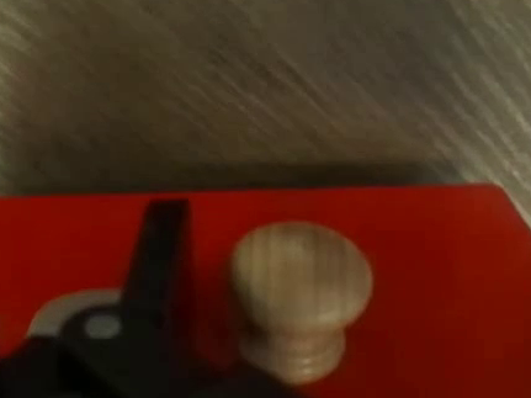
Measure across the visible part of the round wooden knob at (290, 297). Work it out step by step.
Actual size ≈ 2.4 cm
Edge pixels: (229, 267), (350, 326)
Apparent size = sqrt((350 - 229)^2 + (326 - 267)^2) = 135 px
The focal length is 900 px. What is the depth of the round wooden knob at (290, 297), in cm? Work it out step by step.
Depth = focal length * actual size / apparent size = 900 * 2.4 / 135 = 16.0 cm
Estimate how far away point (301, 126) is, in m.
0.20
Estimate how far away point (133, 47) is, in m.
0.19
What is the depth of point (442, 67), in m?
0.20
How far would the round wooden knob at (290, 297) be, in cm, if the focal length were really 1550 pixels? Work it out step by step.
Depth = focal length * actual size / apparent size = 1550 * 2.4 / 135 = 27.6 cm
